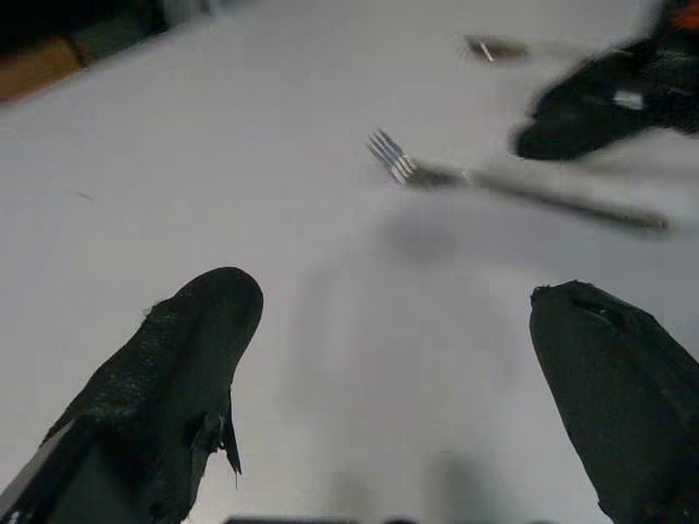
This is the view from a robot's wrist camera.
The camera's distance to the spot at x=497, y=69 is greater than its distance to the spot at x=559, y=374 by 29.3 cm.
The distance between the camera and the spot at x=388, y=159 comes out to 30.0 cm.
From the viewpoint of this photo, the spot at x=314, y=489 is 16.4 cm away.
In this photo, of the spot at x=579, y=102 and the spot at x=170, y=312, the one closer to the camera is the spot at x=170, y=312.
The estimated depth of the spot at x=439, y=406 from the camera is 18.1 cm.
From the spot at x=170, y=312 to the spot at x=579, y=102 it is 20.6 cm.
